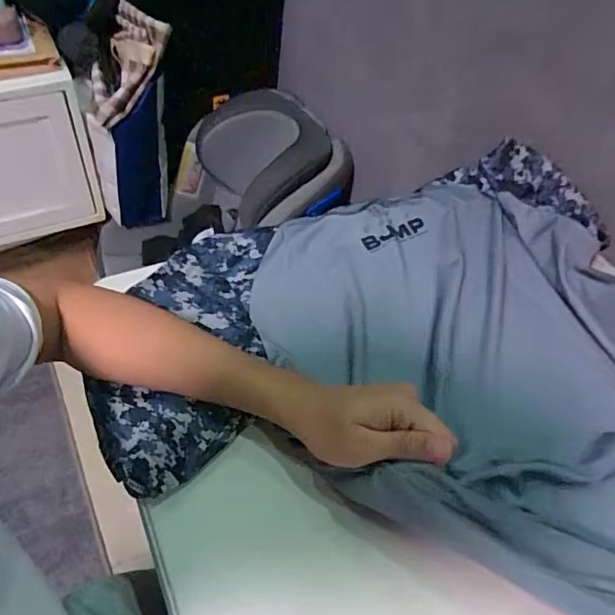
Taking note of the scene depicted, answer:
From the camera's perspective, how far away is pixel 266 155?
121.3cm

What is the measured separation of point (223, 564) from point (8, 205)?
1086 millimetres

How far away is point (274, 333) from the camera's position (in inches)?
20.18

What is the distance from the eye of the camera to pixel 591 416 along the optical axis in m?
0.49

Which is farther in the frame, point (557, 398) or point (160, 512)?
point (557, 398)

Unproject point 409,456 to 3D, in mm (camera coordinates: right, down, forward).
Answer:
(68, 102, 339)

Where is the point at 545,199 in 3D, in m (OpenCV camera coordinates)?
(0.286, -0.126, 0.670)

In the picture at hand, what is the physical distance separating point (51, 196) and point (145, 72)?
374 millimetres

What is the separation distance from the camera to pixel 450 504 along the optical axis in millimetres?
332

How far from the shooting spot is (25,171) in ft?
3.63

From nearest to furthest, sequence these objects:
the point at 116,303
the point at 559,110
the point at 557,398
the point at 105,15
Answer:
the point at 116,303, the point at 557,398, the point at 559,110, the point at 105,15

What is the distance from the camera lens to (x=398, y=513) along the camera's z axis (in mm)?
349

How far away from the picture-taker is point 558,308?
1.913 ft

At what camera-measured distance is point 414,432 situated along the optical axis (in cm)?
34.1

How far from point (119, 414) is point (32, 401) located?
3.093 ft

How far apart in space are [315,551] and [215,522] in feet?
0.28

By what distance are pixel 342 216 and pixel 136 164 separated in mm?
745

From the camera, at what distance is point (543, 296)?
0.59 m

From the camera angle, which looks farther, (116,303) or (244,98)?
(244,98)

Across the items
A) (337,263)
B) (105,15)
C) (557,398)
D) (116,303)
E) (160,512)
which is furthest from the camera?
(105,15)

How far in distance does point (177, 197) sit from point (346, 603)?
3.870ft

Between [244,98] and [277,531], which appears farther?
[244,98]

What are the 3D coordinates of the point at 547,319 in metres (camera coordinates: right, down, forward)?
(0.255, 0.017, 0.577)
